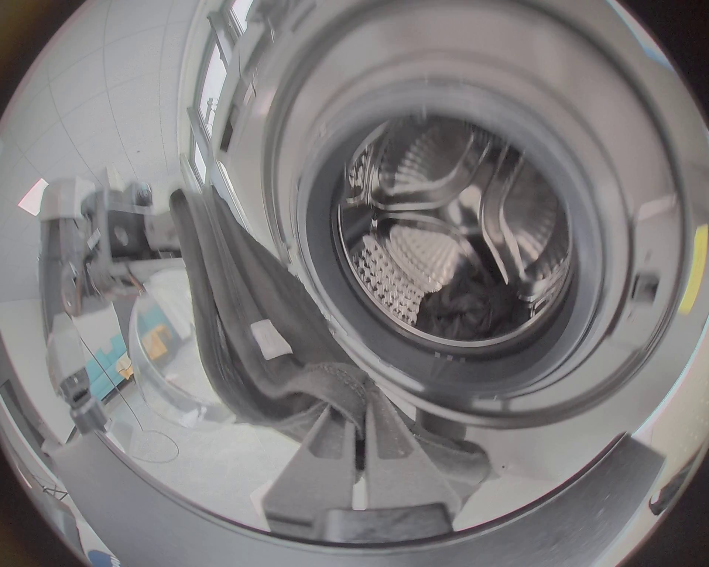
Of the spot at pixel (316,253) and the spot at pixel (524,282), the more remote from the camera is the spot at pixel (524,282).
In camera coordinates, the spot at pixel (304,258) has a depth of 28cm.
Out of the spot at pixel (382,223) and the spot at pixel (426,324), the one further from the camera is the spot at pixel (382,223).
The distance of the spot at pixel (316,253) from the spot at pixel (382,223) is about 31cm.
